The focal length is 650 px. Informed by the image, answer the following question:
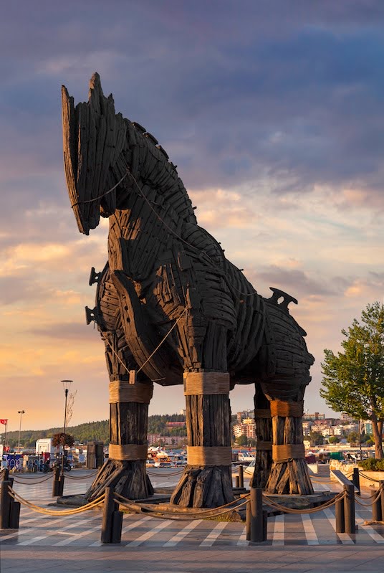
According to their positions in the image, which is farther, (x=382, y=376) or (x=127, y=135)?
(x=382, y=376)

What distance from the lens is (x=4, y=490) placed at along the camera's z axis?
10.6 m

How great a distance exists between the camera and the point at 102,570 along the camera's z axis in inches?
283

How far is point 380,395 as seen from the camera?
27608 mm

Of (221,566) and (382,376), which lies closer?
(221,566)

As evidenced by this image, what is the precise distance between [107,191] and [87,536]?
554 cm

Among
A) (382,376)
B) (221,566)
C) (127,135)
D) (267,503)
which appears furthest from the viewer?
(382,376)

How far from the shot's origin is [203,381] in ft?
38.2

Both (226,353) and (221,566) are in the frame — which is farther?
(226,353)

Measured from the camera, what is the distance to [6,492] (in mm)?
10605

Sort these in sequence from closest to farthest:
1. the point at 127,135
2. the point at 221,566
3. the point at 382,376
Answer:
the point at 221,566
the point at 127,135
the point at 382,376

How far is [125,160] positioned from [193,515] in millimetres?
6048

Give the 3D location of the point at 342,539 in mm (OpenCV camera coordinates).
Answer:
(2209, 3705, 9571)

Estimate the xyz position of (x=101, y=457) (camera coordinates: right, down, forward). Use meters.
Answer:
(-4.14, 7.79, 29.87)

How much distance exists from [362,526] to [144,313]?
527 centimetres

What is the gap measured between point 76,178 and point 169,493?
23.2 feet

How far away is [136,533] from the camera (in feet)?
33.2

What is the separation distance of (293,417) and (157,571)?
8014mm

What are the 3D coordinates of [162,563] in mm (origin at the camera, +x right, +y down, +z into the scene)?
(-349, 3248, 7674)

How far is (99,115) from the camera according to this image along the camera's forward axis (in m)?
11.0

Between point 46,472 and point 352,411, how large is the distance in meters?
14.6

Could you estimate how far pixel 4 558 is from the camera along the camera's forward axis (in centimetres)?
797

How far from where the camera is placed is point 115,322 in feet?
41.8
